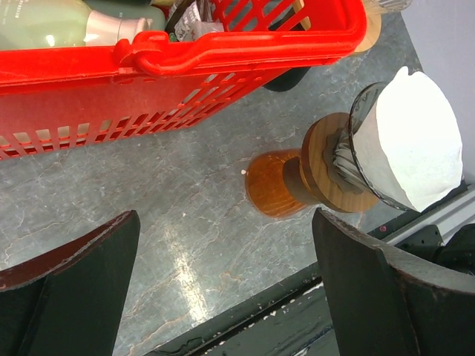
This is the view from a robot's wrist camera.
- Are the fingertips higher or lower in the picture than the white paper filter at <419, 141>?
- The fingertips are lower in the picture.
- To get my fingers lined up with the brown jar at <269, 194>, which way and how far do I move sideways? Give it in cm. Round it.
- About 5cm right.
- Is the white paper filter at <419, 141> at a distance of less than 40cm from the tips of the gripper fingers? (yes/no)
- Yes.
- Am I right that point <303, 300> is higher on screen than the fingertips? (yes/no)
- No.
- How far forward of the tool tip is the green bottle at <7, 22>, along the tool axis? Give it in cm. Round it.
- About 16cm, forward only.
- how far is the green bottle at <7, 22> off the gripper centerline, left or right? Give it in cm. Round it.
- It's 16cm left.
